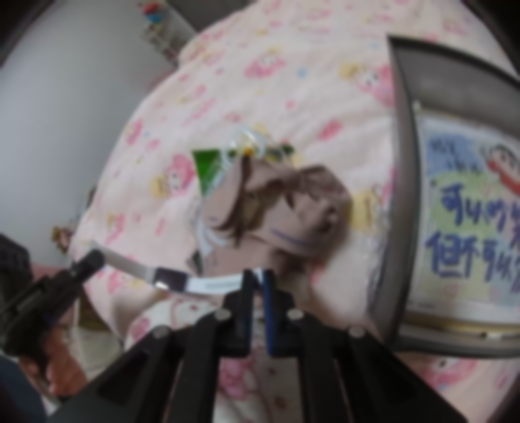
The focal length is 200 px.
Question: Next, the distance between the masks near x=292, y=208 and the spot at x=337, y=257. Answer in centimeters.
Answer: ~5.5 centimeters

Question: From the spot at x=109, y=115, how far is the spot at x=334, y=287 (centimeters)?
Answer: ~226.0 centimeters

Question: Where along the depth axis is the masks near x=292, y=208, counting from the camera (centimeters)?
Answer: ~16.0 centimeters

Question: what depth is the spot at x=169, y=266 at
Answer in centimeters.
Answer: ~26.2 centimeters

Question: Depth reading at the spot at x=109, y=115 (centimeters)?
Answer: ~137.5 centimeters

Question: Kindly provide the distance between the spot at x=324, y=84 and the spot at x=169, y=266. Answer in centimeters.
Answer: ~34.4 centimeters

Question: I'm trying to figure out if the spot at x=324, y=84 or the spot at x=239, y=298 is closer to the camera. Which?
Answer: the spot at x=239, y=298

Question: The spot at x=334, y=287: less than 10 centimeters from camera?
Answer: no

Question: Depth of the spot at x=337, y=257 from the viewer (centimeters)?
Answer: ~15.4 centimeters

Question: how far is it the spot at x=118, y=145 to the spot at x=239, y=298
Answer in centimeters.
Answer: ~66.9 centimeters

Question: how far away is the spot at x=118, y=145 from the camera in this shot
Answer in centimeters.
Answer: ~50.1 centimeters

